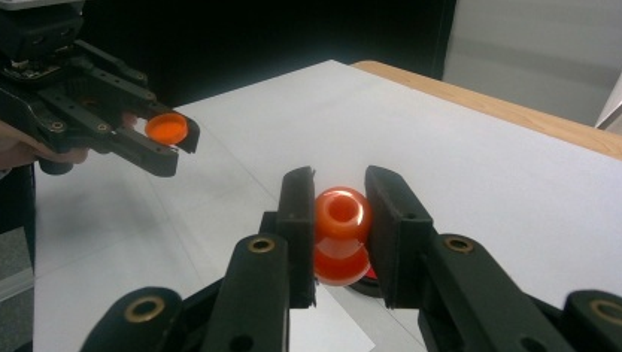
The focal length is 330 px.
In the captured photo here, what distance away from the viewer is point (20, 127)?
0.198 meters

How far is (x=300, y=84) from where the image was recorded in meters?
0.540

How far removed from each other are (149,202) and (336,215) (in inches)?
11.21

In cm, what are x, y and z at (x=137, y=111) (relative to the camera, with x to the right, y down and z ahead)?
(-12.6, -4.7, 23.5)

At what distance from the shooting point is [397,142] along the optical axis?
38.1 centimetres

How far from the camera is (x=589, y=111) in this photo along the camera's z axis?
4.553 feet

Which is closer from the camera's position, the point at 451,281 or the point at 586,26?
the point at 451,281

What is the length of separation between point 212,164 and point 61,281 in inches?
6.78

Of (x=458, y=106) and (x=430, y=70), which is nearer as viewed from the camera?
(x=458, y=106)

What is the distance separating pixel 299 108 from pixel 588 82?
58.86 inches

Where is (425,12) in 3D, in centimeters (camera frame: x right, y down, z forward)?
(44.5, -63.4, 125.0)

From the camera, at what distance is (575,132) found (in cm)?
40.5

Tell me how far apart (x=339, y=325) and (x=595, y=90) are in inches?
66.63

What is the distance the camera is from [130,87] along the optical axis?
230 mm

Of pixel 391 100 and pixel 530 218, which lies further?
pixel 391 100

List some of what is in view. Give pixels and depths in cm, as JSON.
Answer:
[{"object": "orange bottle", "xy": [342, 236], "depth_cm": 9.1}]

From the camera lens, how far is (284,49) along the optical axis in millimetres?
808

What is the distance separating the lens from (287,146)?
390 millimetres
